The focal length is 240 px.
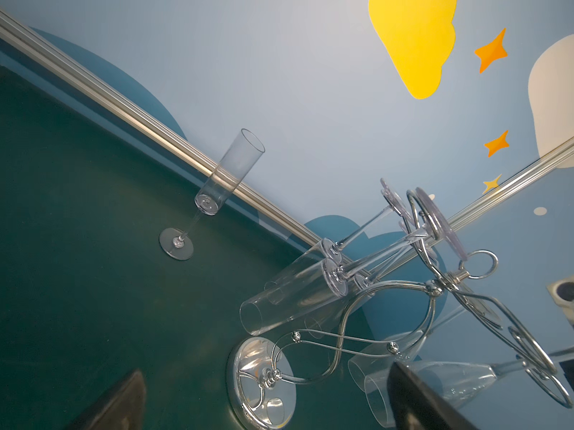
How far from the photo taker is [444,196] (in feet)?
2.728

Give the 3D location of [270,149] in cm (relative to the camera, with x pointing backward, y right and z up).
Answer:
(-61.8, -4.5, 14.9)

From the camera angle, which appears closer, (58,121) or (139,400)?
(139,400)

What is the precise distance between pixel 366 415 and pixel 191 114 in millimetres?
769

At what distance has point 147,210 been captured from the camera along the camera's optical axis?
441mm

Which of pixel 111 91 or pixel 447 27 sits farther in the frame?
pixel 447 27

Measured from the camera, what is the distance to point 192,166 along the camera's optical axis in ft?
1.831

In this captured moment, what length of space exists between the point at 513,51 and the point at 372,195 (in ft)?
1.267

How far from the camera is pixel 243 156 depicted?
35.4 centimetres

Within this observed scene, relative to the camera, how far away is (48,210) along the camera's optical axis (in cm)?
31.1

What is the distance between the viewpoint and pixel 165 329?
12.94 inches

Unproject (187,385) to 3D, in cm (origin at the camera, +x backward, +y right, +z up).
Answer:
(-30.4, -13.8, -22.1)

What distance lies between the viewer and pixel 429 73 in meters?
0.586

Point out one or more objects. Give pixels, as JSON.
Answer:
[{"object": "tall clear flute", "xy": [224, 178]}, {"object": "wine glass rack", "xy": [261, 380]}]

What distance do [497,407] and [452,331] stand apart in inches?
7.42

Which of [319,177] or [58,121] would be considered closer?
[58,121]

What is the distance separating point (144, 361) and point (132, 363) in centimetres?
1.5

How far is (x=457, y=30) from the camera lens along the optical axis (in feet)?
1.788
